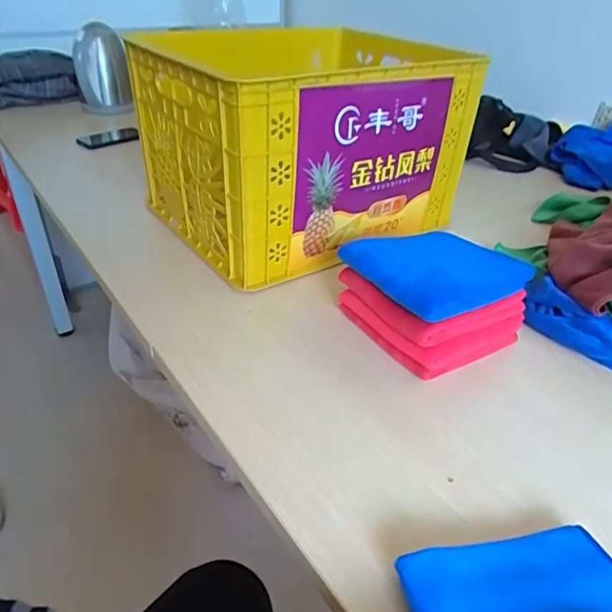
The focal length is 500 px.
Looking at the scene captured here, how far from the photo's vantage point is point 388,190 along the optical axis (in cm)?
80.3

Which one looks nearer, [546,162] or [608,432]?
[608,432]

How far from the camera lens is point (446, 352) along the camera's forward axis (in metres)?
0.57

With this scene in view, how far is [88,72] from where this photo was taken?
1725mm

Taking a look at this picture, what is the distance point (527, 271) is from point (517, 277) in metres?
0.02

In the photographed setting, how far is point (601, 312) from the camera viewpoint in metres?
0.65

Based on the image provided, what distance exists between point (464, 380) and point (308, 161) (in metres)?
0.35

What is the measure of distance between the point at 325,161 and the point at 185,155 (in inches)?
8.64

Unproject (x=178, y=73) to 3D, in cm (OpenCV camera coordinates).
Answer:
(-18.7, -33.9, 72.4)

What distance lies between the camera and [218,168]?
662 mm

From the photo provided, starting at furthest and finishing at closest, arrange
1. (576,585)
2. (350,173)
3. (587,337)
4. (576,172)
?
(576,172) > (350,173) > (587,337) > (576,585)

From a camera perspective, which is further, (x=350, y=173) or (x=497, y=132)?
(x=497, y=132)

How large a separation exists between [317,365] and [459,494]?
0.26m

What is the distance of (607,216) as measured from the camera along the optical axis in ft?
2.58

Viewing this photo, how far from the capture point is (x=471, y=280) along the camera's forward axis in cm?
57.1

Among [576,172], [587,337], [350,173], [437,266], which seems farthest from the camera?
[576,172]

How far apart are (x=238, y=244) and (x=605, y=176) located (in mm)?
1039

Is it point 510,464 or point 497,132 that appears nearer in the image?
point 510,464

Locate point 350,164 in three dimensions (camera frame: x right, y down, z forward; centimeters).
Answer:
(6.5, -20.7, 72.5)

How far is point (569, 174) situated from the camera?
128.1 centimetres

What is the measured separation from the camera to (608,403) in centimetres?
55.2

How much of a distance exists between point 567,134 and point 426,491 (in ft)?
4.26

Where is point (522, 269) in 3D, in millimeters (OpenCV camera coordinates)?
(264, -44, 606)
